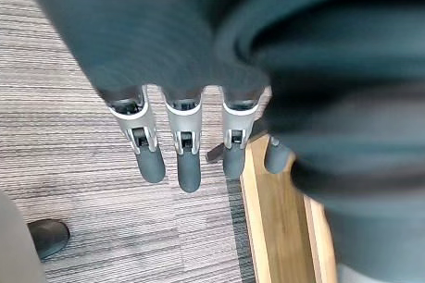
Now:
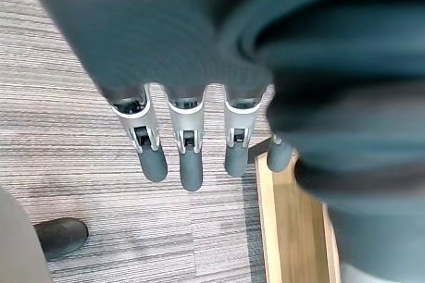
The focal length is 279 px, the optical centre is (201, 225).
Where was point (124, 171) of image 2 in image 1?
[102, 168]
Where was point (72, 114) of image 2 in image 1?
[44, 112]
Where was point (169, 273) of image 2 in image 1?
[156, 270]
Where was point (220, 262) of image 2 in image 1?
[208, 256]
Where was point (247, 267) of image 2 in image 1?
[236, 260]
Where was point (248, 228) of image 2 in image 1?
[234, 221]
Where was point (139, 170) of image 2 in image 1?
[118, 167]
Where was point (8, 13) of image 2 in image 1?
out of view
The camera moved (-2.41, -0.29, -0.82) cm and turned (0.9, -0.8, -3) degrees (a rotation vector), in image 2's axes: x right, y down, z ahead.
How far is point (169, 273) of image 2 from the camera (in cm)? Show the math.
Same point in image 1: (156, 270)
Lens distortion: small
Without the rotation = (156, 270) rotated by (-0.9, 0.8, 3) degrees = (157, 272)
Disparity in x = 157 − 169 = -12 px
Pixels from centre = 157 − 201 = -44 px
Depth = (focal length × move right − pixels from centre × move ahead) ÷ disparity = (279 × (-2.41) − (-44) × (-0.82)) ÷ (-12) = (-672.39 − 36.08) ÷ (-12) = -708.47 ÷ (-12) = 59.0 cm
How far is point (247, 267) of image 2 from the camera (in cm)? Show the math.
Same point in image 1: (236, 260)
Lens distortion: small
Without the rotation = (236, 260) rotated by (-0.9, 0.8, 3) degrees = (238, 266)
Disparity in x = 238 − 247 = -9 px, too small to triangulate
Depth by eye ≈ 66.5 cm
